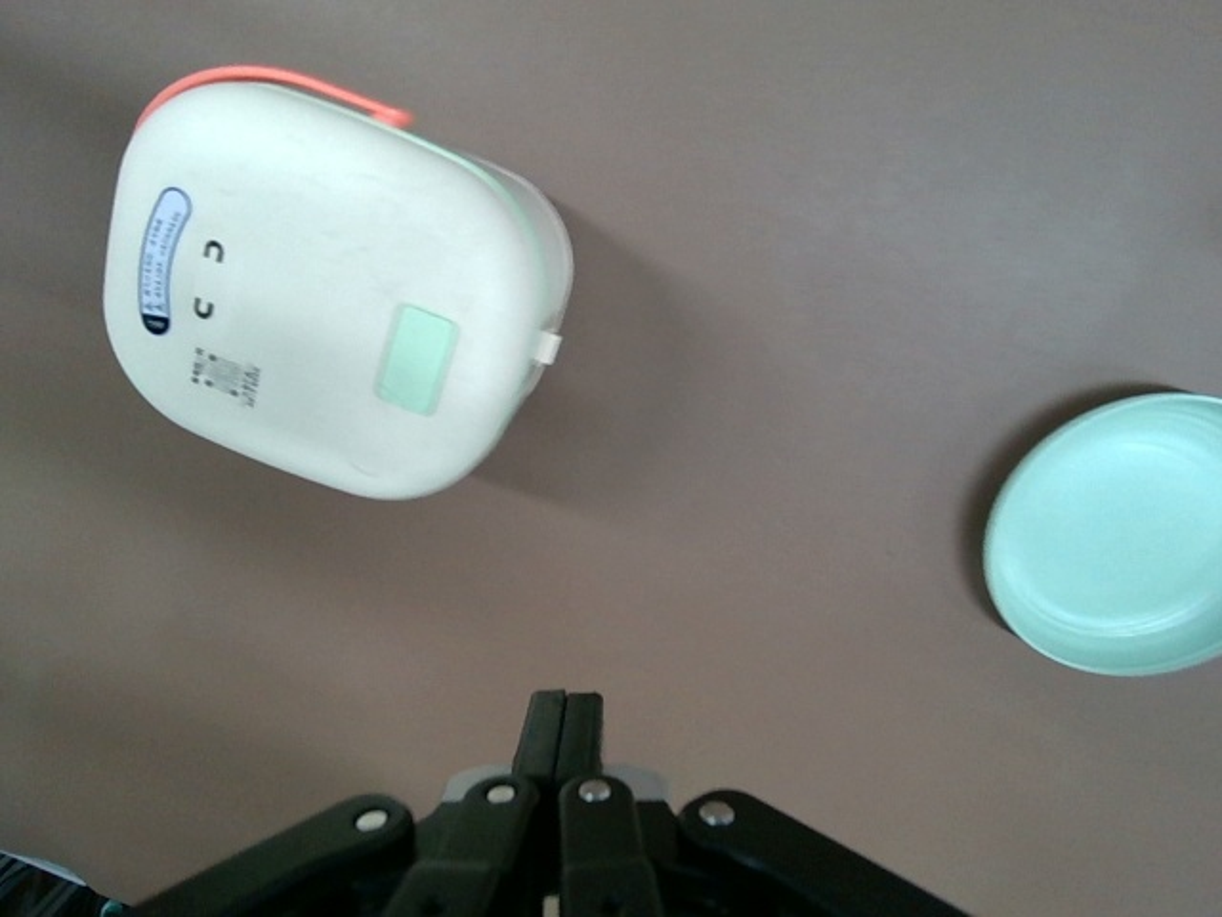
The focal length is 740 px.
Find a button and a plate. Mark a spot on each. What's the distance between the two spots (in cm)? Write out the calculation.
Button: pixel (417, 360), depth ≈ 32.0 cm
Plate: pixel (1117, 535), depth ≈ 48.7 cm
Difference across the image ≈ 43.2 cm
Depth difference = 48.7 − 32.0 = 16.7 cm
Straight-line distance = √(difference across the image² + depth difference²) = √(43.2² + 16.7²) = 46.3 cm
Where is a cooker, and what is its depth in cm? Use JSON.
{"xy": [327, 306], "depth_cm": 31.4}
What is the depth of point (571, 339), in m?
0.492
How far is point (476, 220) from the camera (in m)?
0.307
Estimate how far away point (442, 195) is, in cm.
30.3
